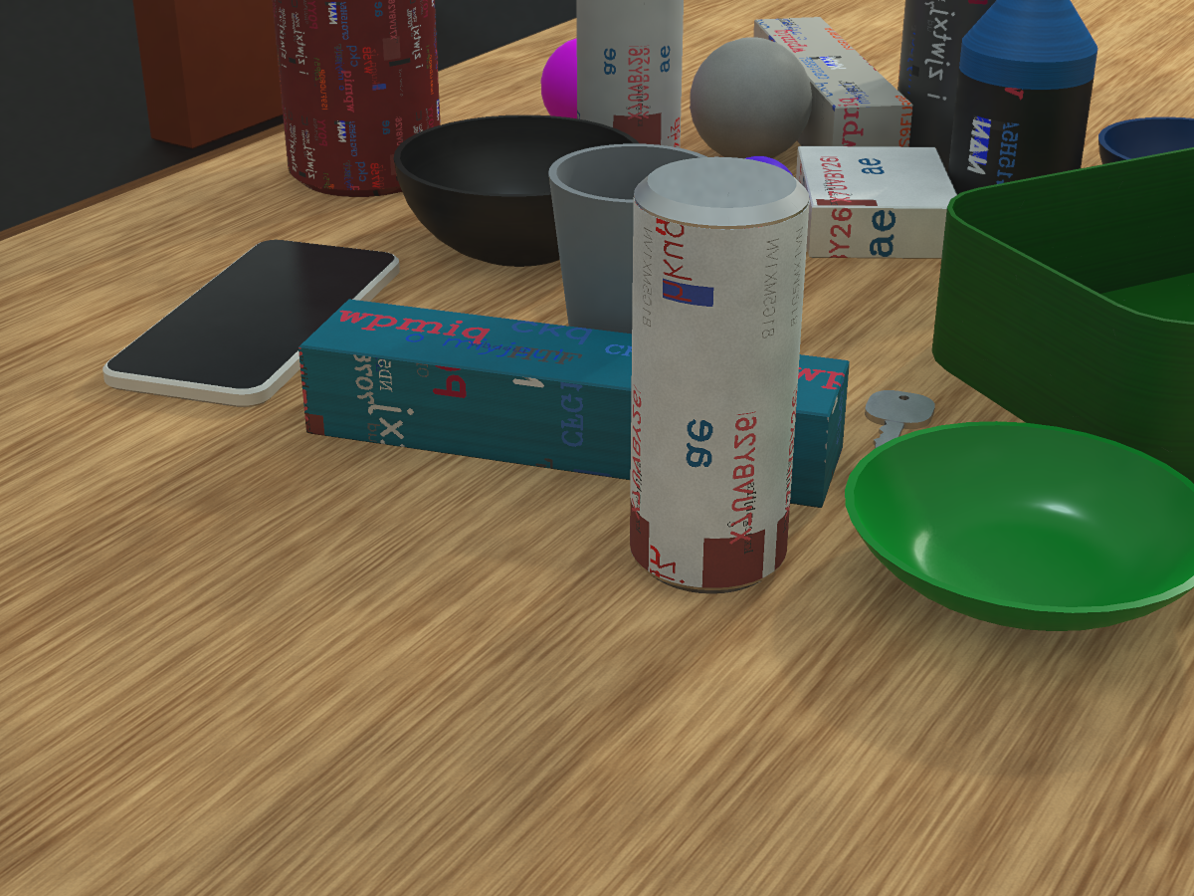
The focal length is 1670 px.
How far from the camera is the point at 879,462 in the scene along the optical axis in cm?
57.7

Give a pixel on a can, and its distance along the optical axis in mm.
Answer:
[714, 369], 504 mm

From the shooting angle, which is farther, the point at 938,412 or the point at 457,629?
the point at 938,412

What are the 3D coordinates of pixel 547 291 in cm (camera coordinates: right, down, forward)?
(-2.3, -7.2, 76.6)

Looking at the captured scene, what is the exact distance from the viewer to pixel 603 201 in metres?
0.615

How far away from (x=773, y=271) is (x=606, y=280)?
0.488 ft

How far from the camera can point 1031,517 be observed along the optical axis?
58.3 cm

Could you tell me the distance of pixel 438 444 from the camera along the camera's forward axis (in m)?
0.630

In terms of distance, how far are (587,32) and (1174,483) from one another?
39.0cm

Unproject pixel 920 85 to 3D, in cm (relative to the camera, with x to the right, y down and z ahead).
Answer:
(17.2, -19.2, 88.5)

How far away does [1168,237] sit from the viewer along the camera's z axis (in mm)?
760

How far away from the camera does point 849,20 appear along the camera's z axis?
1.190m

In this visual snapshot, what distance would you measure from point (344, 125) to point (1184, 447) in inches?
17.80

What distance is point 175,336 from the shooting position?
70.4 cm

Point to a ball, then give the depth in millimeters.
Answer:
[750, 99], 878 millimeters

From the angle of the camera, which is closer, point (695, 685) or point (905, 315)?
point (695, 685)

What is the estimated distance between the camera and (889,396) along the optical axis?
66.7cm

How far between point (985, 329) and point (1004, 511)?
0.345 feet

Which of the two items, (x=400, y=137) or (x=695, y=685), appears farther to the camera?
(x=400, y=137)
